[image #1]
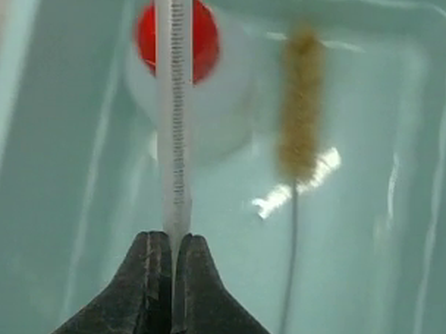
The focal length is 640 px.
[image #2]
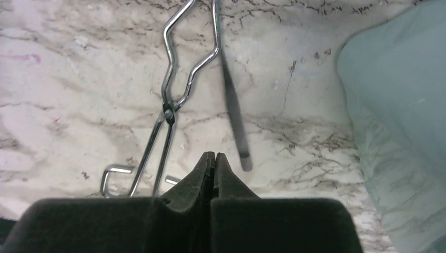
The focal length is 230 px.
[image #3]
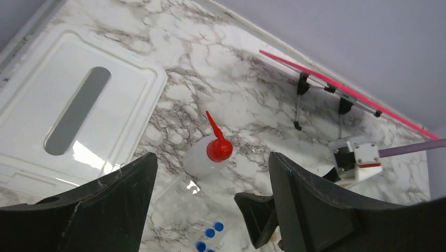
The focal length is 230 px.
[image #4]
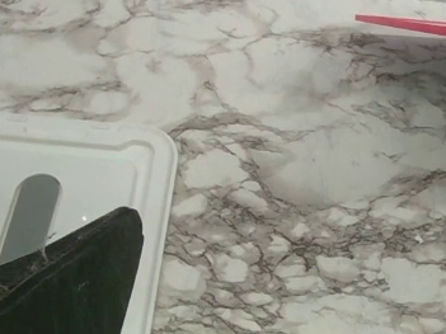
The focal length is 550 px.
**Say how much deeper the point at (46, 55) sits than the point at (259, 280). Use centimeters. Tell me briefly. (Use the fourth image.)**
Approximately 10.5 centimetres.

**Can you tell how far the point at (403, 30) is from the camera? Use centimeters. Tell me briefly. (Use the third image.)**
Roughly 52.0 centimetres from the viewpoint.

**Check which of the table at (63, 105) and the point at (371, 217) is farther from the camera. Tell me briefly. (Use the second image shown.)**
The point at (371, 217), I'd say.

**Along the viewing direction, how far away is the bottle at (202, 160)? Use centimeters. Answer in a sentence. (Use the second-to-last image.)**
The bottle at (202, 160) sits about 34.8 centimetres away.

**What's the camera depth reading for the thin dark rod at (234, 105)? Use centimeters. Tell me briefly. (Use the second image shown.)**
Estimated at 16.8 centimetres.

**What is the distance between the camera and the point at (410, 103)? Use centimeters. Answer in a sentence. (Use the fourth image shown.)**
It's about 55.8 centimetres away.

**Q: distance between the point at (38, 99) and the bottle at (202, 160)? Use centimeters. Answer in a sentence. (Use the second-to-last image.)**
It comes to 27.9 centimetres.

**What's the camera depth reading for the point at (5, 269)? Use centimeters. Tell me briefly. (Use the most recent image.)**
Maybe 10.8 centimetres.

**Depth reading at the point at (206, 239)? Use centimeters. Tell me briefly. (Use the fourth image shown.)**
Depth: 49.6 centimetres.

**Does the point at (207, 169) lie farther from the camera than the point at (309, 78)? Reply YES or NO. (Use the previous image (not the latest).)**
NO

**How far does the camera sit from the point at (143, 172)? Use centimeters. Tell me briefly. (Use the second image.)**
Looks like 20.4 centimetres.

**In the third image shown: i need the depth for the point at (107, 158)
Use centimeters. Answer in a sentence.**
It's about 37.5 centimetres away.

